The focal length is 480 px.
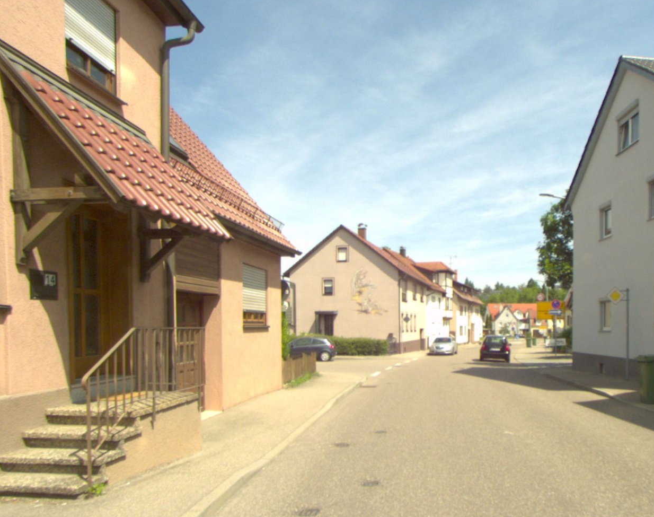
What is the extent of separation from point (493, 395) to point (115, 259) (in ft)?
32.2

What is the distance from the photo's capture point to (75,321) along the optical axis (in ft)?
20.4

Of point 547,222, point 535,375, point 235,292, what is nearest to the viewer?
point 235,292

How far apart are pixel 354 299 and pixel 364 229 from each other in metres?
7.02

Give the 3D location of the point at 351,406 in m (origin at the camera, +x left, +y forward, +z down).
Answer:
(-0.60, 10.78, 3.41)

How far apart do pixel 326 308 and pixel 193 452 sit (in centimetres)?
3121

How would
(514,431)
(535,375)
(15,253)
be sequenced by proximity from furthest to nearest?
(535,375) → (514,431) → (15,253)

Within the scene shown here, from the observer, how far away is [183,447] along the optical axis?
5819 millimetres

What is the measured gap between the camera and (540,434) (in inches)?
287

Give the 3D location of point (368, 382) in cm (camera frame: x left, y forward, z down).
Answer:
(-150, 1623, 428)

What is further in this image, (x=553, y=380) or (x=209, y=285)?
(x=553, y=380)

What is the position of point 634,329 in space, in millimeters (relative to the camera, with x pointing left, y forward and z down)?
(-9345, 13268, 2056)

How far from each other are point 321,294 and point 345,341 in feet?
21.7

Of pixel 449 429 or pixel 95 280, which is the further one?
pixel 449 429

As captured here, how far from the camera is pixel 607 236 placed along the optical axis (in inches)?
626

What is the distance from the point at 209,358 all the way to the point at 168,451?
3712mm

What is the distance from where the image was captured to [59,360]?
217 inches

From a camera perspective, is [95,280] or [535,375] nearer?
[95,280]

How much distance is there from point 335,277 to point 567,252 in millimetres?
19146

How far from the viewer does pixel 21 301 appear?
5146 mm

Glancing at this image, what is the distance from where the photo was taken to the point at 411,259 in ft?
194

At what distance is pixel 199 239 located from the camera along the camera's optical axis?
242 inches

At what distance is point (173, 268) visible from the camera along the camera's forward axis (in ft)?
26.1
